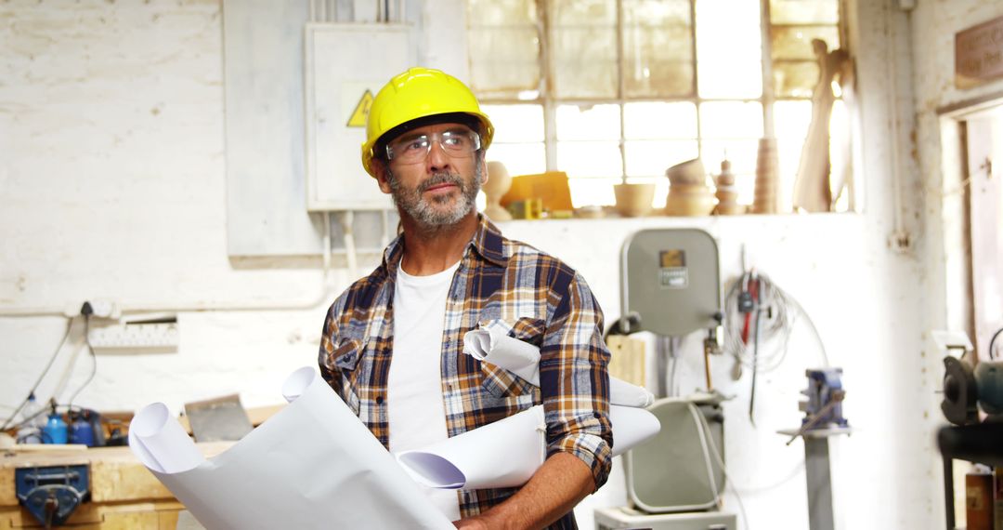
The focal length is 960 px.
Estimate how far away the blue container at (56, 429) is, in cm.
357.2
